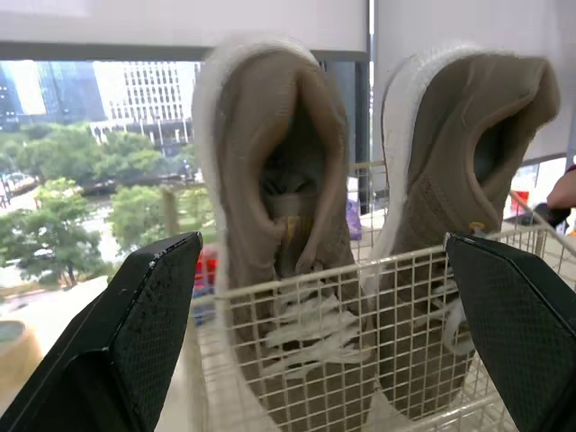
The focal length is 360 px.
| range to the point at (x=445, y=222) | 19.3 cm |
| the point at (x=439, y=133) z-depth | 19.2 cm |
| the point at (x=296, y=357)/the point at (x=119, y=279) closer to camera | The point at (x=119, y=279) |
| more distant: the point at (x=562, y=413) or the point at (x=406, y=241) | The point at (x=406, y=241) |
